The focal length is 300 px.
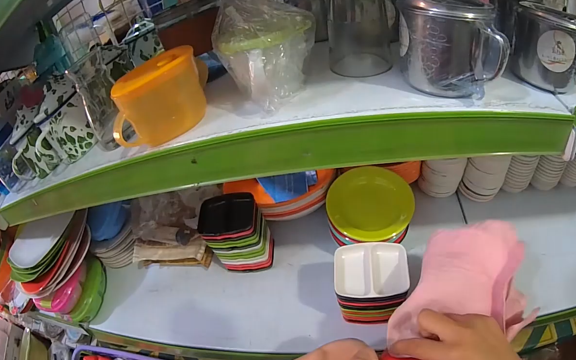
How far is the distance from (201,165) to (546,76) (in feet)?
1.162

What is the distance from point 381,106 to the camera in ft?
0.759

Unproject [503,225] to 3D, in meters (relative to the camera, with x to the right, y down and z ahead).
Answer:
(0.266, 0.051, 0.297)

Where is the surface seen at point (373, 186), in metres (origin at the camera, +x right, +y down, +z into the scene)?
(0.139, 0.010, 0.475)

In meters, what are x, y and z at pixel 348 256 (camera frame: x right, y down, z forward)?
(0.081, 0.104, 0.389)

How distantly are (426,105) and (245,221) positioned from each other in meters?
0.330

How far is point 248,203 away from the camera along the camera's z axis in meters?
0.485

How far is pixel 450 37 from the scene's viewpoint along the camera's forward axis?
0.200m

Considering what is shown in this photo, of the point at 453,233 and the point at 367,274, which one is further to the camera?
the point at 367,274

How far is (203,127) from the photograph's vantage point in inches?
10.72

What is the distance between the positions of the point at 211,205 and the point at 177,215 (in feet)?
0.283

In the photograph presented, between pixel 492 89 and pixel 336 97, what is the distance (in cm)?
15.1

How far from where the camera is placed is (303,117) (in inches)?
9.54

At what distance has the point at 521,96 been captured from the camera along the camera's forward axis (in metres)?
0.212

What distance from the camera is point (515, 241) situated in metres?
0.276

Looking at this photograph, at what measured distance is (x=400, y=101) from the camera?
23.2 centimetres

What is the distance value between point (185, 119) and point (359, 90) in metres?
0.166

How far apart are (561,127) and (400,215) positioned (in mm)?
303

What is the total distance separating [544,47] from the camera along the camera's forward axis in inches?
7.23
